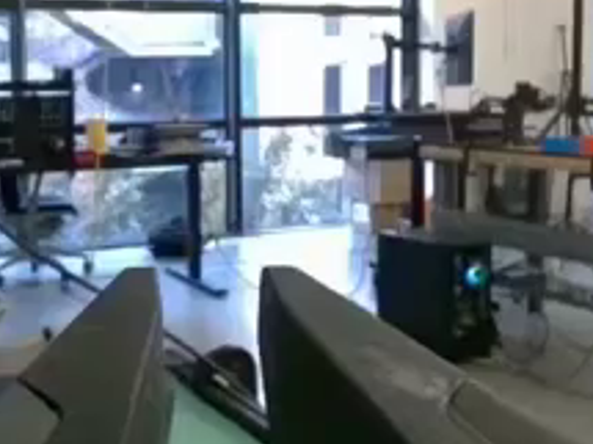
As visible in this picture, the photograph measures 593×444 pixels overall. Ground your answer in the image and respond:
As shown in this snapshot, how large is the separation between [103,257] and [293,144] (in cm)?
139.8

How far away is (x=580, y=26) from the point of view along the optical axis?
4872 millimetres

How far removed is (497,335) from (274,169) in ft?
6.486

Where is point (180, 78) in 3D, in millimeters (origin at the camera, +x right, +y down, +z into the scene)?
(-714, -873, 5376)

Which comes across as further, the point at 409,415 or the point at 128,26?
the point at 128,26

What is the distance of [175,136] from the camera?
5003 mm

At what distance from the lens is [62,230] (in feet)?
16.254

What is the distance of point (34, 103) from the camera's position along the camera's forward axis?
445.4 centimetres

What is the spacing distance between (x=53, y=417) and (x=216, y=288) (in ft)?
15.731

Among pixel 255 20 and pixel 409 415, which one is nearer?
pixel 409 415

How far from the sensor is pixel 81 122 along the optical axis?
511.4 centimetres

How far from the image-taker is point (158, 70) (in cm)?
531.9

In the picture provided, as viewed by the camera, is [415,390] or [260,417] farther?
[260,417]

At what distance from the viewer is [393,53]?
5539mm

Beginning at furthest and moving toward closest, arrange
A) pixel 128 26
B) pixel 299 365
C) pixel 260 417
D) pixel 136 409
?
pixel 128 26 → pixel 260 417 → pixel 299 365 → pixel 136 409

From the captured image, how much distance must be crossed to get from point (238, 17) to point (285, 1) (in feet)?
1.038

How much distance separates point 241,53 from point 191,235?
47.42 inches

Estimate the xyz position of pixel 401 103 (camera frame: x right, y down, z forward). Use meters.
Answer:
(0.608, -0.727, 5.581)

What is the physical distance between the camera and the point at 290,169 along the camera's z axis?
5.653 meters

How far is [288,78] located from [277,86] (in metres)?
0.088

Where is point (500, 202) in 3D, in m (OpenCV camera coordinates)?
(0.917, -0.098, 4.361)

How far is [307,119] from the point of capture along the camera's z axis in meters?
5.656

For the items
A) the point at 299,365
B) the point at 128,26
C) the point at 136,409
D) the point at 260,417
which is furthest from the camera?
the point at 128,26
